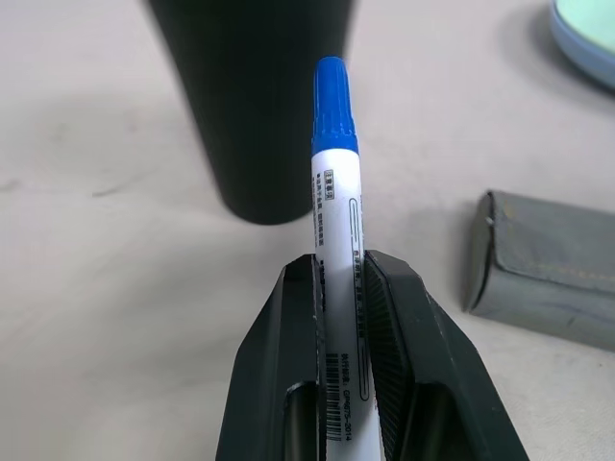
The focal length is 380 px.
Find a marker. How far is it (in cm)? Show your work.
Position in the image: (336, 260)
Endpoints: (314, 262), (363, 258)
Size in the image = sqrt((363 - 314)^2 + (262 - 258)^2) = 49 px
Physical size: about 1.2 cm
Depth = focal length * physical size / size in the image = 380 * 1.2 / 49 = 9.3 cm
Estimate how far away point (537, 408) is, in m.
0.136
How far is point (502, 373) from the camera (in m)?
0.143
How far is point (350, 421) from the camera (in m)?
0.082
